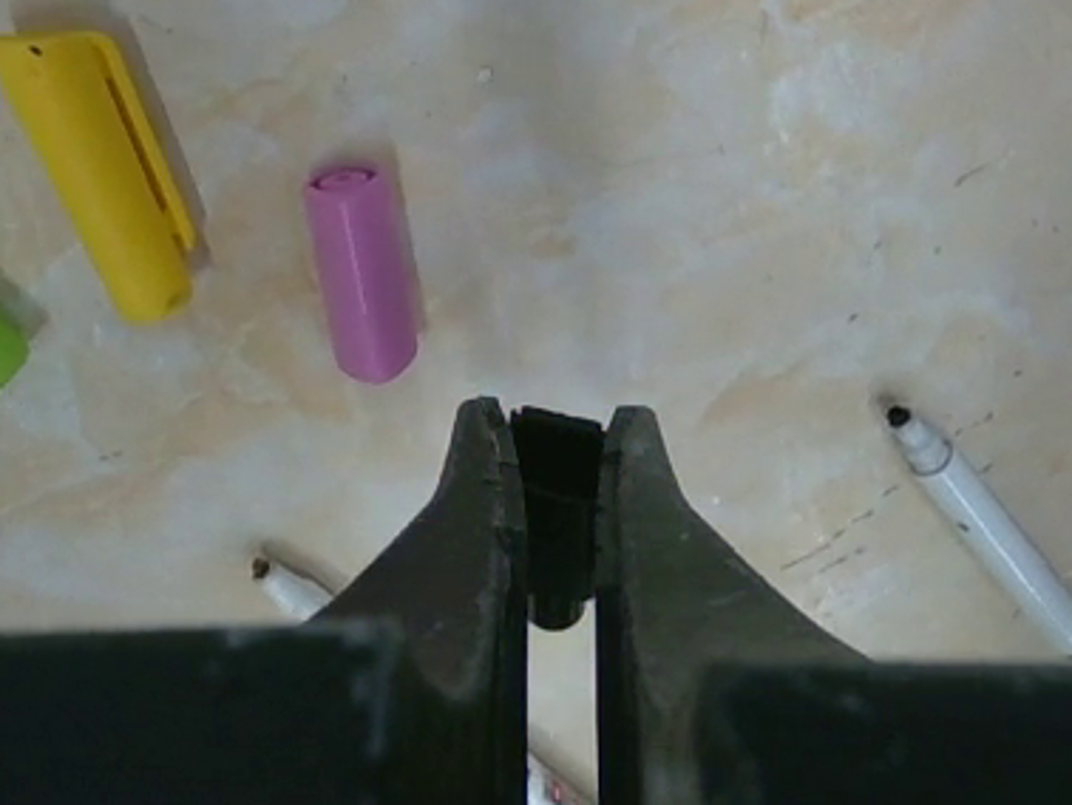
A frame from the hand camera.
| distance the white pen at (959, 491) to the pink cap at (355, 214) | 5in. |
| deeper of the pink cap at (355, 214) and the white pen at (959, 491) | The white pen. |
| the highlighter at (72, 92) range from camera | 5in. |
